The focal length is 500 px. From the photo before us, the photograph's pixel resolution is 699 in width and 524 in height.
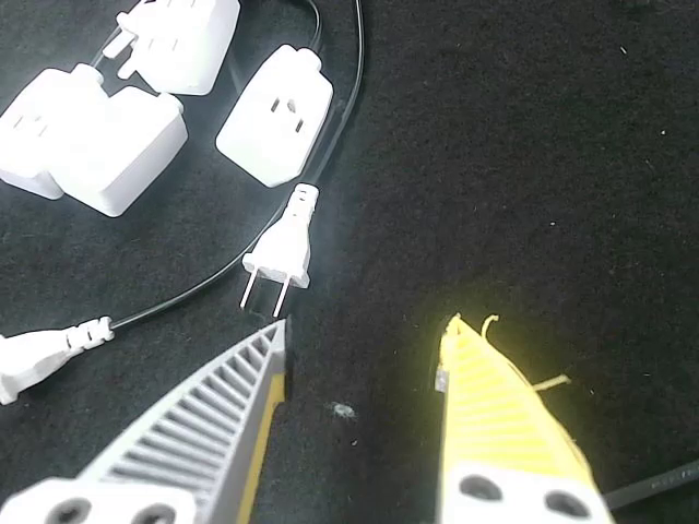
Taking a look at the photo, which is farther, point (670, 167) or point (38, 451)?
point (670, 167)

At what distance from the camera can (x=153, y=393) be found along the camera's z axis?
172 mm

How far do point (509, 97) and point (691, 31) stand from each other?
0.096 metres

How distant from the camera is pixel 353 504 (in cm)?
15.6

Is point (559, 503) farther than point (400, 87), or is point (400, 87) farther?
point (400, 87)

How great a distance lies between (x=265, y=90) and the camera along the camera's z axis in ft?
0.610

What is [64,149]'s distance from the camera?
0.188 m

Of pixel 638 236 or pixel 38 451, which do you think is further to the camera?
pixel 638 236

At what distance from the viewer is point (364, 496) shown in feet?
0.514

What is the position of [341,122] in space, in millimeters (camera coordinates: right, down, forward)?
(2, -56, 211)

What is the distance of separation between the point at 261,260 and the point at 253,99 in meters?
0.060

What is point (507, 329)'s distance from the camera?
0.575 feet

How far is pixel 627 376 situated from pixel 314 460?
108 mm

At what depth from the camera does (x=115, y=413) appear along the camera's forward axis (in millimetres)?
170

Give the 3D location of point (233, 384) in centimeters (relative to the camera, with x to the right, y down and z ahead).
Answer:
(-2.0, 2.5, 9.6)

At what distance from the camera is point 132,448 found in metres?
0.077

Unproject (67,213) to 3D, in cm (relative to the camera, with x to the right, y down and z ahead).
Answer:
(-10.9, -1.7, 20.2)

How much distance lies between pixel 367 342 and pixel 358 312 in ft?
0.037

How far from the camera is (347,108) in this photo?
0.213 m

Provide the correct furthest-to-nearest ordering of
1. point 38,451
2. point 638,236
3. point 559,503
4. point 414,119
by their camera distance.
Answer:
point 414,119, point 638,236, point 38,451, point 559,503

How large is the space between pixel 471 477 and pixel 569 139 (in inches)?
6.73

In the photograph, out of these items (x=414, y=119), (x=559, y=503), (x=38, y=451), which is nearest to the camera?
(x=559, y=503)
